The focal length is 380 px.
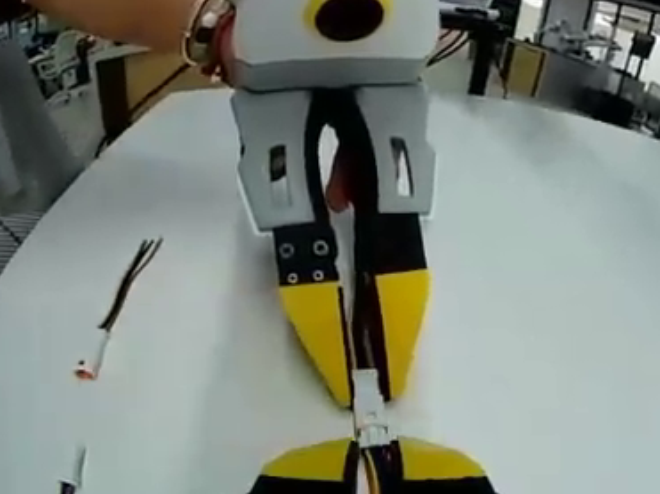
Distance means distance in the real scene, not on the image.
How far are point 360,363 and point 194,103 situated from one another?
45.7 cm

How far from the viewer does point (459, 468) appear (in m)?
0.078

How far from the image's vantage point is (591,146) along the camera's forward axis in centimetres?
43.5

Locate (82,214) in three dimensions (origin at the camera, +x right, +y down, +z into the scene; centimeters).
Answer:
(-19.4, -2.9, 24.8)

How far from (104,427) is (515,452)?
16.4cm

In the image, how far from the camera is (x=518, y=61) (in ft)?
11.668

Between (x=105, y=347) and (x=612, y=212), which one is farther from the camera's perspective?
(x=612, y=212)

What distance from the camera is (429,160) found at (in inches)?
5.76

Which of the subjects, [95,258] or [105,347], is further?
[95,258]

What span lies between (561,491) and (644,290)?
17.2cm

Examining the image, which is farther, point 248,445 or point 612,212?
point 612,212

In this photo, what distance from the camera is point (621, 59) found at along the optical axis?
336.8 centimetres

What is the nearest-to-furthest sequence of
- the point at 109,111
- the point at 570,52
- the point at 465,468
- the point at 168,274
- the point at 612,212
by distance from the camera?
1. the point at 465,468
2. the point at 168,274
3. the point at 612,212
4. the point at 109,111
5. the point at 570,52

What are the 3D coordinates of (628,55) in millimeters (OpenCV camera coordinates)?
(3615, -2534, 3133)

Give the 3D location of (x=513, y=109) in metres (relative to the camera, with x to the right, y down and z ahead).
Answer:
(0.291, -0.231, 0.532)

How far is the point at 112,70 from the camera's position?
157.8 centimetres

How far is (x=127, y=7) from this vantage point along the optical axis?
19.2 centimetres

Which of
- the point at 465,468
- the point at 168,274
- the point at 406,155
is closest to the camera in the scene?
the point at 465,468

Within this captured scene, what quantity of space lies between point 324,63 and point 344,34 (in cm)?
1.5

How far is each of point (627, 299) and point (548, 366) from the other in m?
0.098

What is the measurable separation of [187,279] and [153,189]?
4.81 inches

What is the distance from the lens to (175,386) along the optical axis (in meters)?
0.139

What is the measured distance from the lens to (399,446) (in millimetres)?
102
